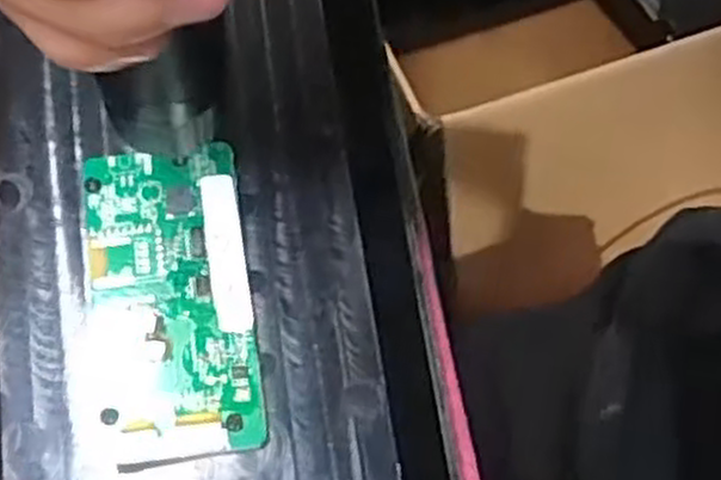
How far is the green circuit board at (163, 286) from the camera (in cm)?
27.7
